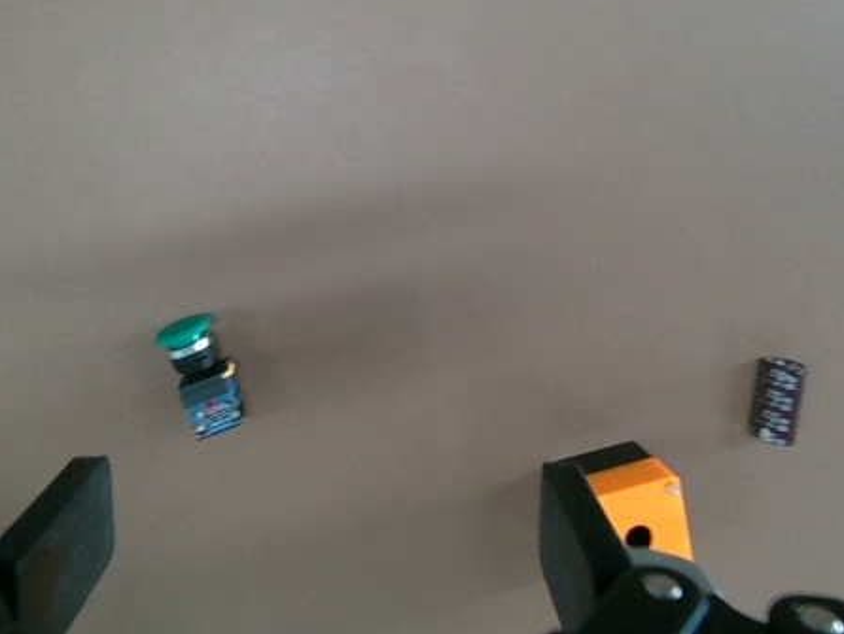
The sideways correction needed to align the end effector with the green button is 114 millimeters left.
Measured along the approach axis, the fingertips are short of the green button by 322 millimeters.
